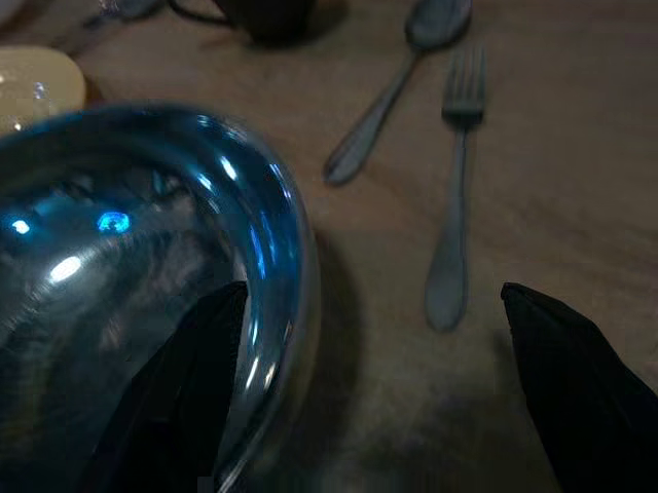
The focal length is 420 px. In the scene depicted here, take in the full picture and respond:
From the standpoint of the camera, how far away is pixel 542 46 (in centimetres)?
22.7

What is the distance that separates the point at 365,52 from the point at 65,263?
0.663 feet

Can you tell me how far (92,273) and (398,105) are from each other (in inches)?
6.43

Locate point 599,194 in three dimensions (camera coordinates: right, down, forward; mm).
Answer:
(105, -17, 160)

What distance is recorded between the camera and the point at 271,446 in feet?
0.303

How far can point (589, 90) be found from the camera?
19.9cm

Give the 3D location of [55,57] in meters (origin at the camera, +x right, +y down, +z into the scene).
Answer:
(-0.195, -0.130, 0.297)

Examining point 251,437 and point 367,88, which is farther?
point 367,88

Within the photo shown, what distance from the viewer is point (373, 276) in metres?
0.157

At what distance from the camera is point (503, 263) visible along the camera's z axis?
14.9 centimetres

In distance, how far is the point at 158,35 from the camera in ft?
1.093

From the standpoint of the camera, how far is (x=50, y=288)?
0.157 metres

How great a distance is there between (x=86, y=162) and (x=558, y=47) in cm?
24.1

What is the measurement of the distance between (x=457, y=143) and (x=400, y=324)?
9.6 cm

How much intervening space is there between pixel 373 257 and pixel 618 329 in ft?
0.271

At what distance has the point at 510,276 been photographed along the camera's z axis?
145mm

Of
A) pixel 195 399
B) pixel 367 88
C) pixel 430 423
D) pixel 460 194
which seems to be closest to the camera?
pixel 195 399

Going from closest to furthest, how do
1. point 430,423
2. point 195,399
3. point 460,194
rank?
point 195,399, point 430,423, point 460,194

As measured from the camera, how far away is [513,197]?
0.548 ft

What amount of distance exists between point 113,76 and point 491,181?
27.6 cm

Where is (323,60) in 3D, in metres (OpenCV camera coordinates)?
(-0.003, -0.113, 0.263)

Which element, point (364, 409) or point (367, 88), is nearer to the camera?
point (364, 409)
